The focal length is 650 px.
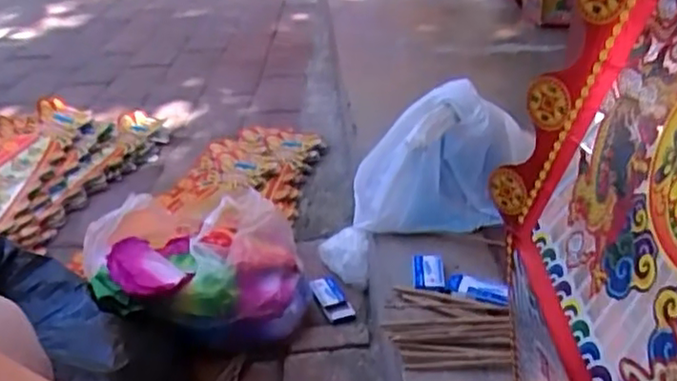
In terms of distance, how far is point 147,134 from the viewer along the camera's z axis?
4.949ft

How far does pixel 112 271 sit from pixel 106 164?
0.677 metres

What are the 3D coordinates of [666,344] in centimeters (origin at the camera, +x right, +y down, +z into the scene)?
(13.2, 6.2, 26.2)

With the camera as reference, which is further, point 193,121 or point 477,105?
point 193,121

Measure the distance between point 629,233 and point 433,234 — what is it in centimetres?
61.1

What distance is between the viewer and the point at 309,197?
4.150 ft

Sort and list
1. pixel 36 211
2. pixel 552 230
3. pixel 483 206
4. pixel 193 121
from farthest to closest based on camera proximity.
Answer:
pixel 193 121 → pixel 36 211 → pixel 483 206 → pixel 552 230

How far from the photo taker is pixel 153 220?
2.864ft

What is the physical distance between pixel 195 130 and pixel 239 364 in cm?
84.6

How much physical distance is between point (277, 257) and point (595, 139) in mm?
573

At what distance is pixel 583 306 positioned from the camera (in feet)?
1.093

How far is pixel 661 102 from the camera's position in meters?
0.307

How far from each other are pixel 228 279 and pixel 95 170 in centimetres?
68.2

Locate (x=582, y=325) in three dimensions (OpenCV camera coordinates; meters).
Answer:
(0.122, 0.068, 0.327)

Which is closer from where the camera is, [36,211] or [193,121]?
[36,211]

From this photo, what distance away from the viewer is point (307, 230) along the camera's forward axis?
1.198m

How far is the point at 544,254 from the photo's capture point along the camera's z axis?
0.388 m

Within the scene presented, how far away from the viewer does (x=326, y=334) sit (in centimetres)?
90.6

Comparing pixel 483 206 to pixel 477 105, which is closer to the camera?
pixel 477 105

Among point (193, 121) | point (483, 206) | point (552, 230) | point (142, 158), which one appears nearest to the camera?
point (552, 230)

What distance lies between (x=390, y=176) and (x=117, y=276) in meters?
0.377

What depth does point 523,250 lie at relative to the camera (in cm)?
42.0

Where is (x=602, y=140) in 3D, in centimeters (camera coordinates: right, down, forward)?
(14.2, -2.7, 35.0)
